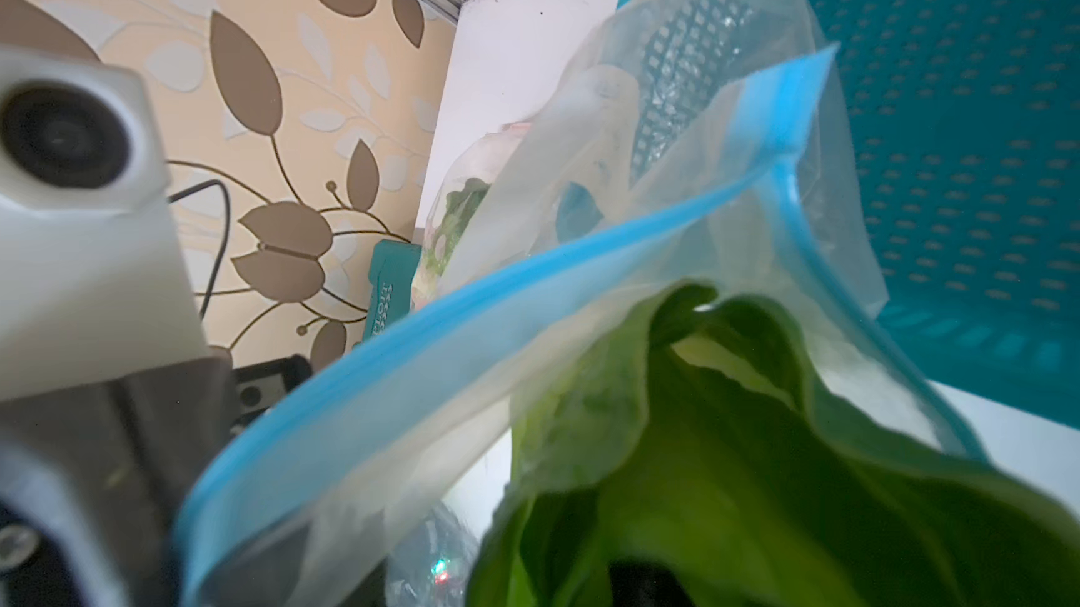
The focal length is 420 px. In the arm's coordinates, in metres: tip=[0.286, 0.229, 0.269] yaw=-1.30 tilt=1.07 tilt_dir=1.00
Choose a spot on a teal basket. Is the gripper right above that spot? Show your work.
Teal basket: pixel (952, 19)
Going straight down, the gripper lands at: (825, 471)
Offset right in the picture ≈ 0.097 m
Offset up in the picture ≈ 0.238 m
Picture right, in the arm's axes = (cos(yaw), sin(yaw)) = (cos(-1.30), sin(-1.30)) = (0.267, -0.964)
Picture up, in the arm's axes = (-sin(yaw), cos(yaw)) = (0.964, 0.267)
Move = offset right · picture right + offset up · picture up = 0.097 · (0.267, -0.964) + 0.238 · (0.964, 0.267) = (0.255, -0.030) m
New position = tip + move = (0.286, 0.229) + (0.255, -0.030) = (0.541, 0.199) m
Length of the move = √(0.255² + (-0.030)²) = 0.257 m
Lined up (within 0.02 m)? 0.257 ≥ 0.02, so no
